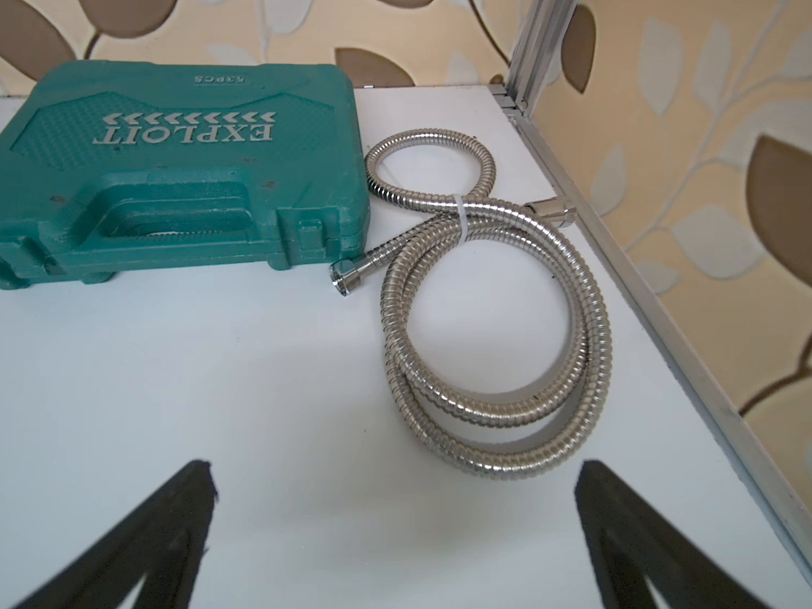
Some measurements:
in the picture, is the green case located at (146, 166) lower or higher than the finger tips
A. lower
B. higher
B.
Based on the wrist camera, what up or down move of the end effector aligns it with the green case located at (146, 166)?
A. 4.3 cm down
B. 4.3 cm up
B.
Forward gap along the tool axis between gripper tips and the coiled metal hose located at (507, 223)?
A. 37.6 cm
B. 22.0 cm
B.
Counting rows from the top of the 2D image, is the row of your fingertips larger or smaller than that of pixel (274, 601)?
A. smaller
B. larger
A.
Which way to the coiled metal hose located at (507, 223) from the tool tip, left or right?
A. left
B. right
B.
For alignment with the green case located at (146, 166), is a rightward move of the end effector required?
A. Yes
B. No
B.
